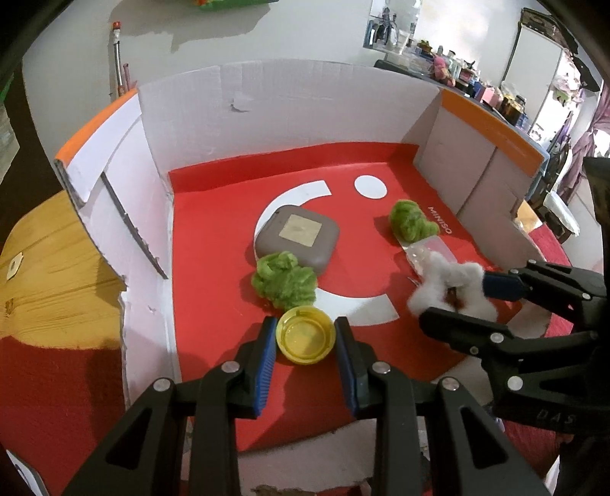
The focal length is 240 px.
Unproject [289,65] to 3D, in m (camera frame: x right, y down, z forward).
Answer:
(-0.013, -0.149, 0.127)

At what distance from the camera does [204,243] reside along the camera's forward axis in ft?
0.52

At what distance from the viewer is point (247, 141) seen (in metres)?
0.17

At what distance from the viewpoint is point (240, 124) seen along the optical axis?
15.4 cm

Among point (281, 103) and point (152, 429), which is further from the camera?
point (281, 103)

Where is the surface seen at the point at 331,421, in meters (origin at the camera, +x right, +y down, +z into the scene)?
(0.013, 0.079, 0.099)

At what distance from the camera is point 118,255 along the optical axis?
0.275 ft

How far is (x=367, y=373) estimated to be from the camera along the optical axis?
0.250 feet

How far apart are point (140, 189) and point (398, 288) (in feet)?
0.60

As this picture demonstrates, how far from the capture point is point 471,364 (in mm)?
109

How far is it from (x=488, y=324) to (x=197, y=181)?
8.85 inches

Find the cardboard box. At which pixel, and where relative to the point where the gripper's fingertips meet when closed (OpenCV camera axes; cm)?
[267,99], offset (-3.0, -16.1, 1.5)

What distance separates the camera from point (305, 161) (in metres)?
0.20

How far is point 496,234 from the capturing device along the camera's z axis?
16.1 cm

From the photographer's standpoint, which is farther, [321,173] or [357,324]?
[321,173]

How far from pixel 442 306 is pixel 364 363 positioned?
0.219ft

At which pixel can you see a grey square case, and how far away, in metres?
(297,239), 0.142 metres

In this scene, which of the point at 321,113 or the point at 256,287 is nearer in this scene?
the point at 256,287

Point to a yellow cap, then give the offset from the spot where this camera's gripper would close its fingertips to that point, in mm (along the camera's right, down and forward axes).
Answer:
[305, 336], offset (0, 3, -13)

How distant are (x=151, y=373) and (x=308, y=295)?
9.1 centimetres
